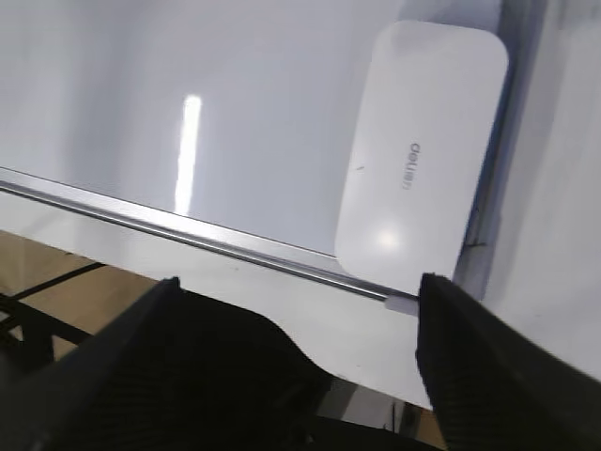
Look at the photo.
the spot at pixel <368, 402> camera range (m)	0.33
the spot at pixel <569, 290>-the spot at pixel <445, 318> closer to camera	spot at pixel <445, 318>
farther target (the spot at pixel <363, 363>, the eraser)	spot at pixel <363, 363>
